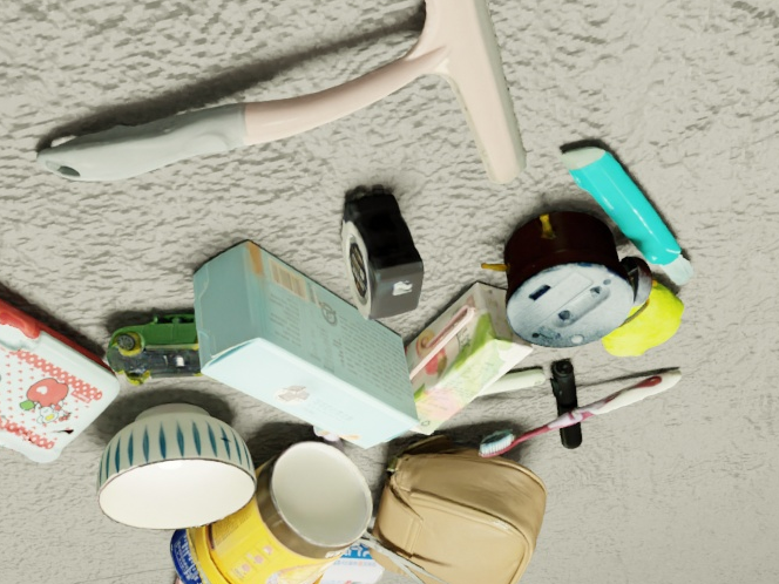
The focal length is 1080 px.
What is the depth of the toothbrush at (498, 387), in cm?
84.6
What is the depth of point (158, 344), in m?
0.694
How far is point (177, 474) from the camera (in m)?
0.782
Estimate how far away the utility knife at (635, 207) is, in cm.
70.4
